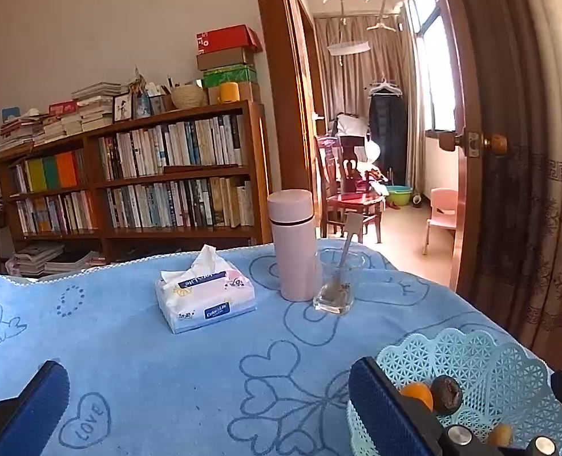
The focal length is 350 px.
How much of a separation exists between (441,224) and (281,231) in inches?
105.39

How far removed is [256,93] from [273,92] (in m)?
0.092

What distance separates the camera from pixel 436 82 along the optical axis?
3822 millimetres

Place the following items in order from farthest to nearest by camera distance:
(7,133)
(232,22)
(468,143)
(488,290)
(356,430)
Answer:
(7,133) → (232,22) → (488,290) → (468,143) → (356,430)

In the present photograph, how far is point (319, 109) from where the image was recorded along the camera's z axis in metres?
4.443

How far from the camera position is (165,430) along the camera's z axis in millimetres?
285

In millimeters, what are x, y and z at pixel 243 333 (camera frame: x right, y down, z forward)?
(-47, 137, 442)

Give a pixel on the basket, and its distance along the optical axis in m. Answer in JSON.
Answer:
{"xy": [492, 371], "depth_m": 0.298}

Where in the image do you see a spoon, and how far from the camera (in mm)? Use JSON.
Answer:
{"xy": [336, 285], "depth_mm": 494}

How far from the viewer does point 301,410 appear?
31.6 centimetres

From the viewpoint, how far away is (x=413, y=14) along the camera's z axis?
3.754m

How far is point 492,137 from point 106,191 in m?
1.623

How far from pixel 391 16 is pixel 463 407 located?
5.301 meters

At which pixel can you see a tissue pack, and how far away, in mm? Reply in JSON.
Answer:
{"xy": [205, 297], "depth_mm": 460}

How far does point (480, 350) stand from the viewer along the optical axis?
31.5 cm

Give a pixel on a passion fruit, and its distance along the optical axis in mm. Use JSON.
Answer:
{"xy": [448, 392], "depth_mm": 282}

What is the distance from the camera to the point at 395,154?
449.9 cm

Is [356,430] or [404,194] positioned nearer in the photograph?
[356,430]

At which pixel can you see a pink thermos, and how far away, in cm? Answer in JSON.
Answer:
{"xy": [292, 245], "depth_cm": 49.6}

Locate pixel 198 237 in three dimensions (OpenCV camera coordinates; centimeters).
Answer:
(-36.2, 4.2, 151.4)

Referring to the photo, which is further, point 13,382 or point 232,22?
point 232,22

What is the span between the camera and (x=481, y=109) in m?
0.720
